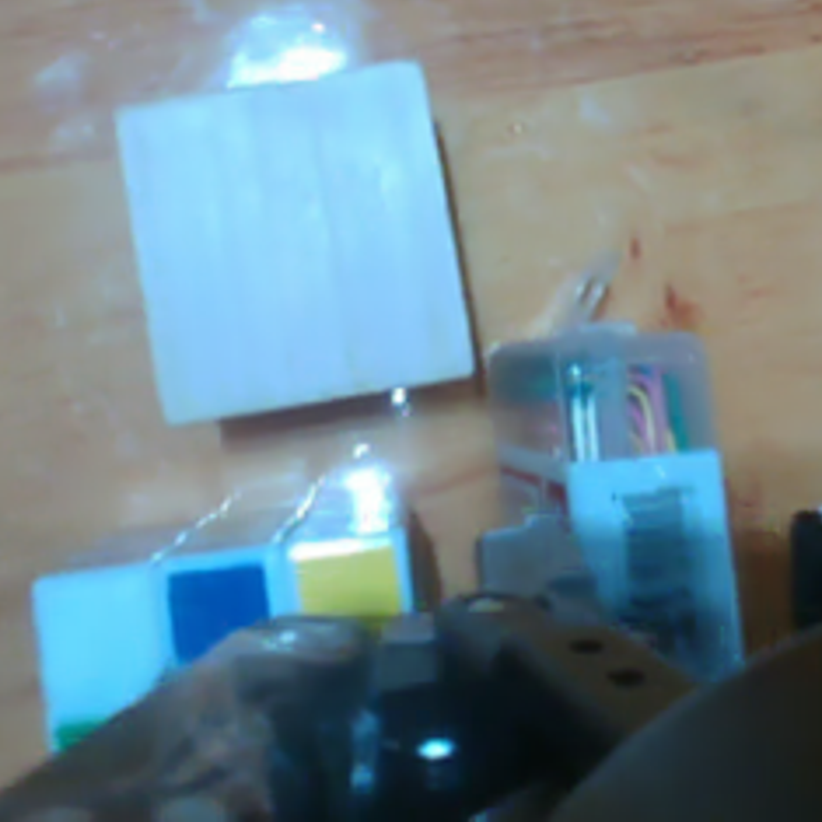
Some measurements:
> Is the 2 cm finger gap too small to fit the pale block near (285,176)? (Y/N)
Y.
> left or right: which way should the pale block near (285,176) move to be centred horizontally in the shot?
Right.
